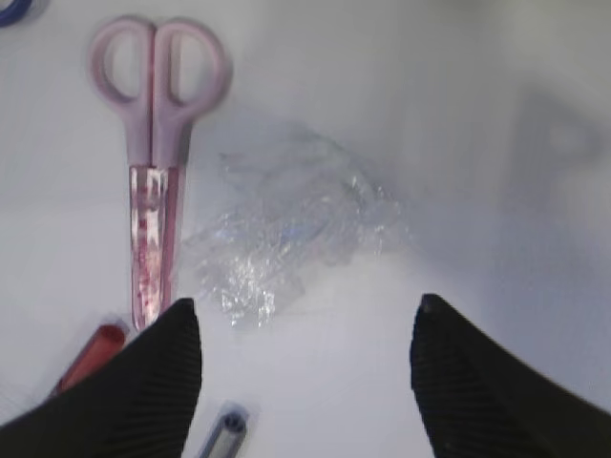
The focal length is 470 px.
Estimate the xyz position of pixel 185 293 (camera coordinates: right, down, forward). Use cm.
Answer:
(-5.1, 3.5, 19.6)

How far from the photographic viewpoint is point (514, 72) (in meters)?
0.169

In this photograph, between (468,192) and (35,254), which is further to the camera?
(35,254)

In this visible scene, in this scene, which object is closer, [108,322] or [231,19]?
[231,19]

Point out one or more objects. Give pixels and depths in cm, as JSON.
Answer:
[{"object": "pink scissors", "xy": [154, 191], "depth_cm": 18.6}, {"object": "sheet", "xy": [297, 239], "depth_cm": 18.7}]

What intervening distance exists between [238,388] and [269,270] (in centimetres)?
5.4

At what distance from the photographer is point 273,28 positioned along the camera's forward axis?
17.7 cm

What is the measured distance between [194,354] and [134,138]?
10.6cm

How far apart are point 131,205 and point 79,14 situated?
7.8 centimetres

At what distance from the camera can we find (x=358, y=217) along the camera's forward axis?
0.600 feet

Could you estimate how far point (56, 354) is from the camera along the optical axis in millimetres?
207

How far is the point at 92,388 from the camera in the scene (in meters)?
0.077

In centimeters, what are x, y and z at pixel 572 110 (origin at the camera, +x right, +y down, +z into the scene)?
(9.4, -3.6, 16.8)

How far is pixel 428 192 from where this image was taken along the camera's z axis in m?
0.178

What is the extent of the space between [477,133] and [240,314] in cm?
11.7

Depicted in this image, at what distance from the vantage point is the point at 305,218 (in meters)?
0.186

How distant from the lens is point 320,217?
18.5 cm
